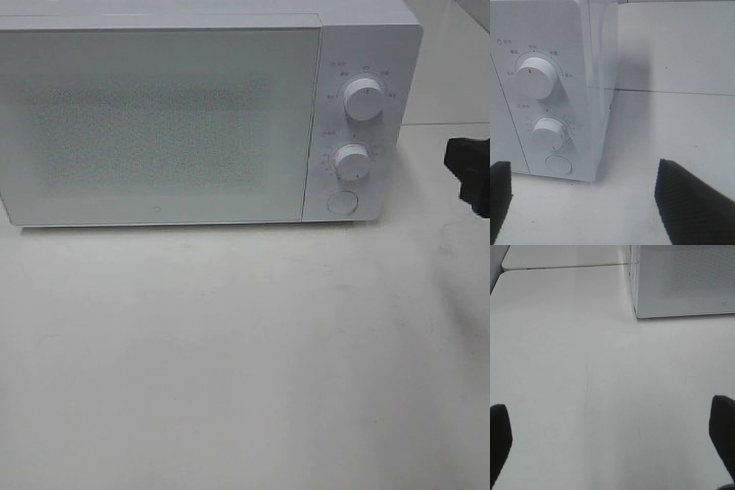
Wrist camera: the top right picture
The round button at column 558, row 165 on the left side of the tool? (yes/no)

Yes.

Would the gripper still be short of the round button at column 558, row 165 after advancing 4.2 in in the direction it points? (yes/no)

Yes.

